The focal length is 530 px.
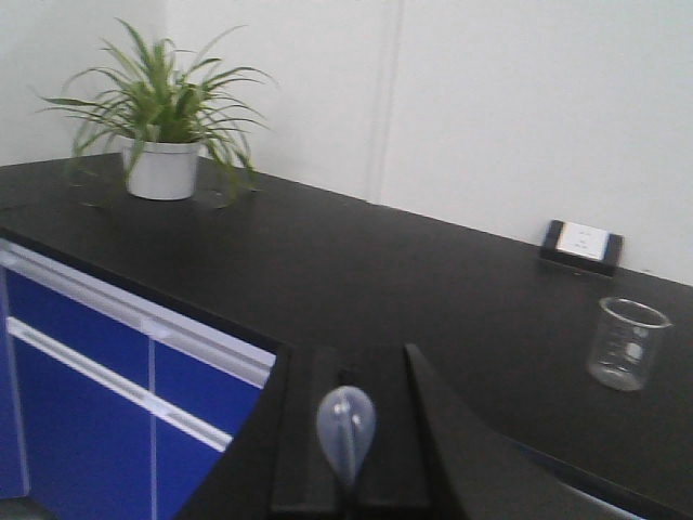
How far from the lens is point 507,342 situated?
75.1cm

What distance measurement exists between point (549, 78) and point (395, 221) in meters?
0.44

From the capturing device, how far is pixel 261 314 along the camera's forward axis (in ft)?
2.42

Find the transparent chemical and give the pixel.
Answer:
(344, 426)

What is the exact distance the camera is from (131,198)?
1137mm

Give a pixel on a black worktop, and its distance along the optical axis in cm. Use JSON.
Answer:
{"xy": [357, 282], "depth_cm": 87.8}

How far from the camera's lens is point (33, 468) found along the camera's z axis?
1.12 meters

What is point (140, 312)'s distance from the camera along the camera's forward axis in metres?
0.82

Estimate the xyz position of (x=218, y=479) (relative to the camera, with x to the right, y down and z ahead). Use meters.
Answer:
(-0.018, 0.033, 0.076)

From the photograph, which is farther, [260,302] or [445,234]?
[445,234]

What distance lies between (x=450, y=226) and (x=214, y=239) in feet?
1.82

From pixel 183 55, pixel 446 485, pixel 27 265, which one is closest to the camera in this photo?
pixel 446 485

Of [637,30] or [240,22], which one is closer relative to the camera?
[637,30]

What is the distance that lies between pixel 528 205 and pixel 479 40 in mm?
373

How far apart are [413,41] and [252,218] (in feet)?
1.78

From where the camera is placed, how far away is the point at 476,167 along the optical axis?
1221 mm

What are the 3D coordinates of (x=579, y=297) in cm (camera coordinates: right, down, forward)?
(41.1, 9.5, 94.1)

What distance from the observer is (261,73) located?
1.43 m

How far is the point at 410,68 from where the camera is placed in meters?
1.24
